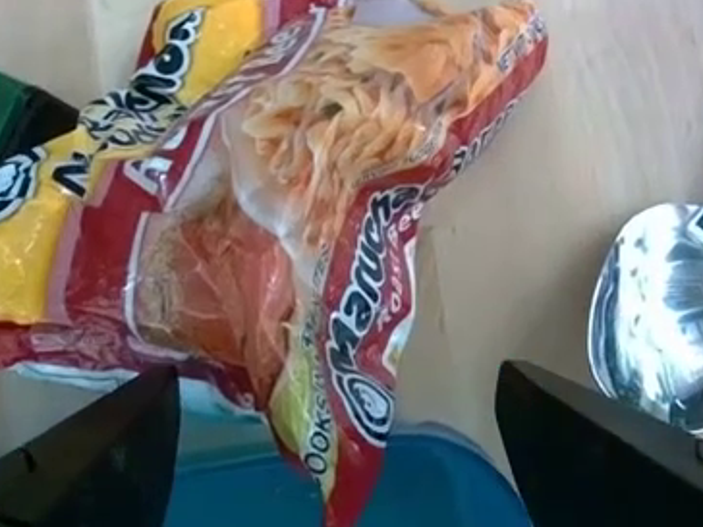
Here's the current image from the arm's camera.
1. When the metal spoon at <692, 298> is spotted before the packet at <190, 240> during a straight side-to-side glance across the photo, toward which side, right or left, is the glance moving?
left
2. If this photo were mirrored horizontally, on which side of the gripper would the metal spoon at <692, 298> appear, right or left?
left
